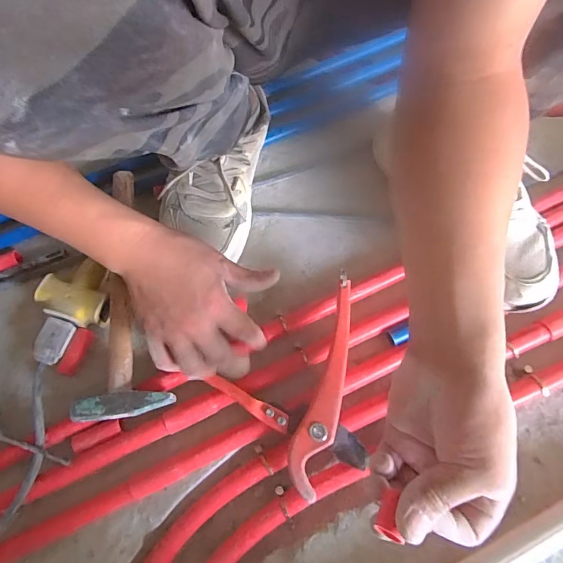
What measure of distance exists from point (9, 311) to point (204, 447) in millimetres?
300

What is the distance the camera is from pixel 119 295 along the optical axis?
44.5cm

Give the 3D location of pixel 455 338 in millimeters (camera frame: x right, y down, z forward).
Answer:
(118, 39, 293)

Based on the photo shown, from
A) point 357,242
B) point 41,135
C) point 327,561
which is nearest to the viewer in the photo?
point 41,135

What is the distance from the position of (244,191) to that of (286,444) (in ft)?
0.915

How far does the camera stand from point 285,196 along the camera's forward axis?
55.2 centimetres

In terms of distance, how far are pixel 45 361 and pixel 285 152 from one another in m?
0.411

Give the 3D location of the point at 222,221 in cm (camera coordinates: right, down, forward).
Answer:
(-6.9, -7.0, 46.4)

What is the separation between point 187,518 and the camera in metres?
0.404

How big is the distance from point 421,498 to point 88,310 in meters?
0.369

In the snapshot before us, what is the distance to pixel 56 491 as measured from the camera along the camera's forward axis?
384 mm

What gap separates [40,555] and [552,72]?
60.8cm

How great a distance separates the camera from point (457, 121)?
11.80 inches

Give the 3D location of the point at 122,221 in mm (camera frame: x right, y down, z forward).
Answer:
(-139, -53, 341)

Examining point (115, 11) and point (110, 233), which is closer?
point (115, 11)

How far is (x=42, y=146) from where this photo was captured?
19.0 centimetres

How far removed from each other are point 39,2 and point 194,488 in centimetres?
41.5

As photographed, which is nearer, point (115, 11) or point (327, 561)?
point (115, 11)

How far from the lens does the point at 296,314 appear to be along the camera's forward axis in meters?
0.469

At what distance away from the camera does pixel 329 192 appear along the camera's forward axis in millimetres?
561

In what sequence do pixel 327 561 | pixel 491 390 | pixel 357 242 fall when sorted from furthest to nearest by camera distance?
pixel 357 242, pixel 327 561, pixel 491 390

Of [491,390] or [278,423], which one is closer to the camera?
[491,390]

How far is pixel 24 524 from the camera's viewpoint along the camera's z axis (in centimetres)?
37.3
